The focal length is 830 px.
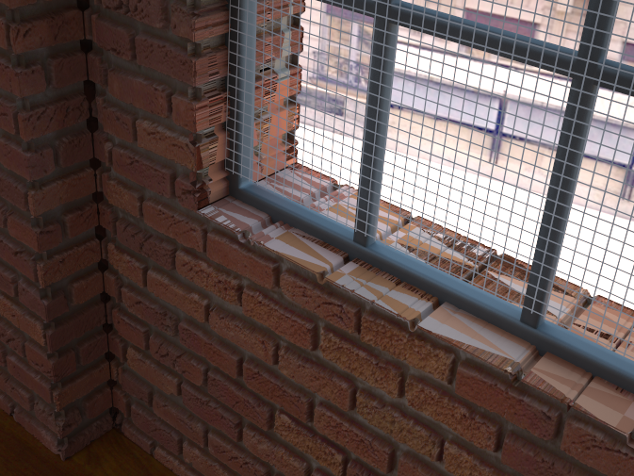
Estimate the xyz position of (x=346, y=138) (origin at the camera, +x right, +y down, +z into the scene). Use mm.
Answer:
(194, -661, 5449)

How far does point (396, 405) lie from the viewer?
4.35 ft

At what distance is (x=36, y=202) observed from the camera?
1.53 m

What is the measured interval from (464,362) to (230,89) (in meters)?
0.59

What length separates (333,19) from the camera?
5097mm

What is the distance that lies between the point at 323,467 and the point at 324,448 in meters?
0.06

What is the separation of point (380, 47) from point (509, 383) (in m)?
0.50

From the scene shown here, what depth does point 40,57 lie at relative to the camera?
1.43 m

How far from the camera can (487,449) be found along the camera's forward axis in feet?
3.98

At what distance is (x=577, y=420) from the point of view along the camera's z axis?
1.10 metres

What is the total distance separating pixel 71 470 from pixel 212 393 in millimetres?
438

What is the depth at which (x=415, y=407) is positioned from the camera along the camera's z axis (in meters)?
1.29

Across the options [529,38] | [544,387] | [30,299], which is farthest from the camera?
[30,299]

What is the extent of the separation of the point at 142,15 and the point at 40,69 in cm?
22

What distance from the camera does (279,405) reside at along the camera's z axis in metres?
1.51

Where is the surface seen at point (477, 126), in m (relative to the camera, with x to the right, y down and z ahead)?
(0.97, -0.67, 4.93)

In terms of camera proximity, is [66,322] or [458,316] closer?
[458,316]

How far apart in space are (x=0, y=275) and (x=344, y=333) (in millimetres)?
797

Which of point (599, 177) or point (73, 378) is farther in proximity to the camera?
point (599, 177)

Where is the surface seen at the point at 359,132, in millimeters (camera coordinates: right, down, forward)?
(277, -690, 5375)

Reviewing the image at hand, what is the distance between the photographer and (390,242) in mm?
1396

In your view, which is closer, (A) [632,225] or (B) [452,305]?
(B) [452,305]

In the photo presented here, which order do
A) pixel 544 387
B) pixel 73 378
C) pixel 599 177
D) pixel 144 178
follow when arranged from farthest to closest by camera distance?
pixel 599 177 → pixel 73 378 → pixel 144 178 → pixel 544 387
